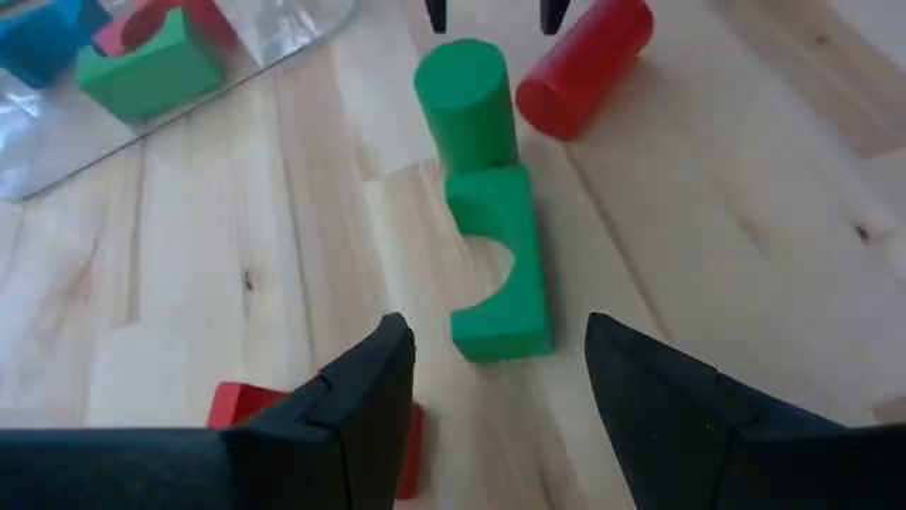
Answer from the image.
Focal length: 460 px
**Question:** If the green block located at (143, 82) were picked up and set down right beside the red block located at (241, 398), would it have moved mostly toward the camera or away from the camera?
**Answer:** Toward the camera.

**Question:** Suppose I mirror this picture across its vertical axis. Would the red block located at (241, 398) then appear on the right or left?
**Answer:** Right.

